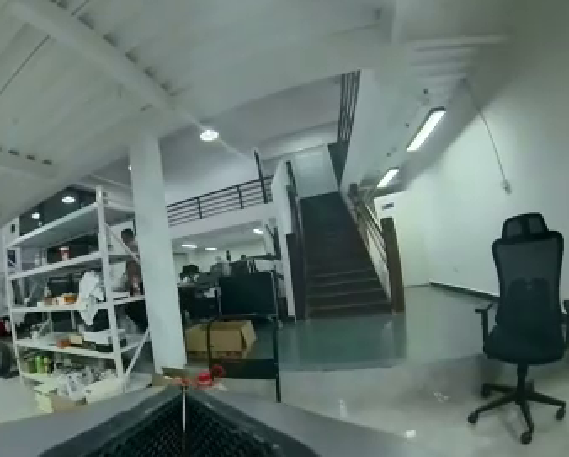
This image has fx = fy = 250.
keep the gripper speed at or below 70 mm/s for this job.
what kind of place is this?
it's an indoor workshop or warehouse-like space with white walls and an upper level.
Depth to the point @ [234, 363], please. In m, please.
1.61 m
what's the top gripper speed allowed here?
the gripper speed can go up to 70 mm/s.
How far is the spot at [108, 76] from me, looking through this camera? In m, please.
1.67 m
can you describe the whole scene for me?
it's a large indoor space with a dark staircase in the middle going up to a railed upper level. on the left there's a white shelving unit full of assorted items next to a white pillar, and on the right there's a black office chair near a white wall. a cardboard box sits on the floor between the pillar and the stairs.
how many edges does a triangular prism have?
a triangular prism has nine edges.
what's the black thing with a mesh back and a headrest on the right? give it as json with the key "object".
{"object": "office chair"}
